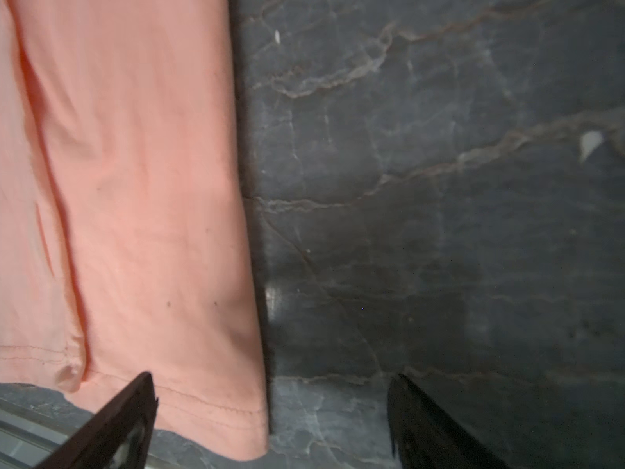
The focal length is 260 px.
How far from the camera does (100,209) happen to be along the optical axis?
4.53 inches

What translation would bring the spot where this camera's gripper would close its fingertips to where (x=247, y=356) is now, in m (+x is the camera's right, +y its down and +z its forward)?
(-0.013, -0.001, 0.018)

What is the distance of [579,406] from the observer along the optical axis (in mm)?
96

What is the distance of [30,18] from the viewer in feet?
0.35

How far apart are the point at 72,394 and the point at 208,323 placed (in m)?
0.10

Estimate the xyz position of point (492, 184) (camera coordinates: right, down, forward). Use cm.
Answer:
(5.5, -1.4, 9.1)

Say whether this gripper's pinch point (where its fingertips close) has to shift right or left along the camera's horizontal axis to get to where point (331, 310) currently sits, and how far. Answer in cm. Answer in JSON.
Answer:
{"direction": "right", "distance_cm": 2.2}

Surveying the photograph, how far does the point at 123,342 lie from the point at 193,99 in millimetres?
118

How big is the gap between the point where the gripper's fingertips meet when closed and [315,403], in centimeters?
3.2

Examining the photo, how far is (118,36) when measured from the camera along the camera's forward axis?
4.03 inches

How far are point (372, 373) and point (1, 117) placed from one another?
8.79 inches

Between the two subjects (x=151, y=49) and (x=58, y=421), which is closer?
(x=151, y=49)

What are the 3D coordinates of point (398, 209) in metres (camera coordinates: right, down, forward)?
(0.029, -0.008, 0.097)

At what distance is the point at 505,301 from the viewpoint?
0.312ft

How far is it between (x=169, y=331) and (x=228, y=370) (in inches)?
1.32

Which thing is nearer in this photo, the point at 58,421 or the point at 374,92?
the point at 374,92

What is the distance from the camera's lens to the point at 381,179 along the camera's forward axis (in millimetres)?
97

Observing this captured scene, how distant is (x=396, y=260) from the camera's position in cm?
10.0

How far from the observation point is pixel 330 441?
11.6 centimetres

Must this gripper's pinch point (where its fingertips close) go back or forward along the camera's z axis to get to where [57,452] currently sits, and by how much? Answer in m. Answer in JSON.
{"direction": "back", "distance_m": 0.040}

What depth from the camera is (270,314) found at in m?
0.11

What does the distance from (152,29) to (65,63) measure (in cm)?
5.2

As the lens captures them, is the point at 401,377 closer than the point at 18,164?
Yes

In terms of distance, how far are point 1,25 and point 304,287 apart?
19.5cm

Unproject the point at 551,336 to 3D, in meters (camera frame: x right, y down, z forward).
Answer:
(0.073, 0.030, 0.094)

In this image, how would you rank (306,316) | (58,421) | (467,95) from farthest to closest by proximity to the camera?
(58,421) > (306,316) > (467,95)

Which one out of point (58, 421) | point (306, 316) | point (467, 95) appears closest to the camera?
point (467, 95)
